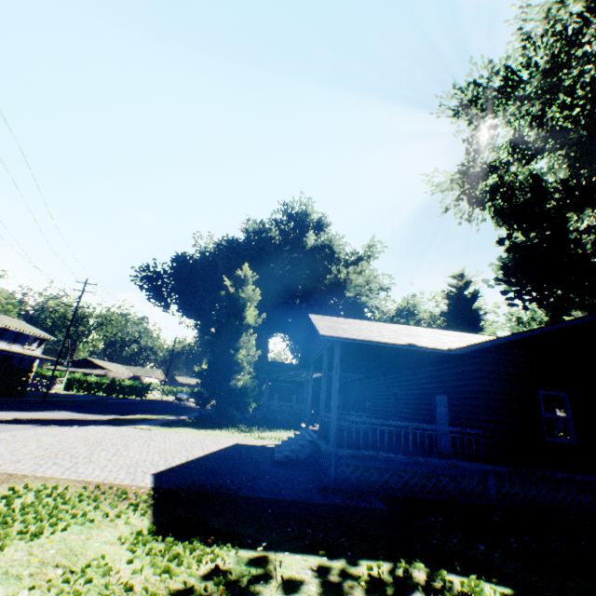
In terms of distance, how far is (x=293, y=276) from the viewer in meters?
48.6

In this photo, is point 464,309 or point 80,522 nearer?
point 80,522

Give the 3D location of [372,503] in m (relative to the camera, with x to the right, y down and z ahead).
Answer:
(1.97, 5.45, 7.91)

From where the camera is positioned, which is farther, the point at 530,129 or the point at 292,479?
the point at 530,129

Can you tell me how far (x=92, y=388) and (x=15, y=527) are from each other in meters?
57.6

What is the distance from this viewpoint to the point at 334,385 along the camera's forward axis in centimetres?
979

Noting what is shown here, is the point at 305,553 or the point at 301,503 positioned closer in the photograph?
the point at 305,553

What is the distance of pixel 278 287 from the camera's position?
1751 inches

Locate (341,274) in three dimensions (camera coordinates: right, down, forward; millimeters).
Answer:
(6689, -3668, 46031)

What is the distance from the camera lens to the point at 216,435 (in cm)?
1755

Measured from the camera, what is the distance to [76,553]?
4.32 meters

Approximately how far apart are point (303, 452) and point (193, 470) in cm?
428

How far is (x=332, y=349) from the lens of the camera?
12.2 meters

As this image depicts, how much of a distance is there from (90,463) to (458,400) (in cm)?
1241

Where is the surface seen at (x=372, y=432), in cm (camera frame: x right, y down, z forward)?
(472, 847, 1875)

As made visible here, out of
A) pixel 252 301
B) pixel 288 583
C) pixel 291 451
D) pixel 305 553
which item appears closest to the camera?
pixel 288 583

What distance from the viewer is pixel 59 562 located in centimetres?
409

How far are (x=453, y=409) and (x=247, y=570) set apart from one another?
9.76 meters

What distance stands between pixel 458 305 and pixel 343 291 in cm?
1787

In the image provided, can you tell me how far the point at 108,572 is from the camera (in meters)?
3.92

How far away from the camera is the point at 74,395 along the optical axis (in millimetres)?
41344

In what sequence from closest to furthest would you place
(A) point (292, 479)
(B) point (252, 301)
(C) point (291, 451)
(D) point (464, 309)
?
(A) point (292, 479) → (C) point (291, 451) → (B) point (252, 301) → (D) point (464, 309)

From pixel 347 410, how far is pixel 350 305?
21560 mm
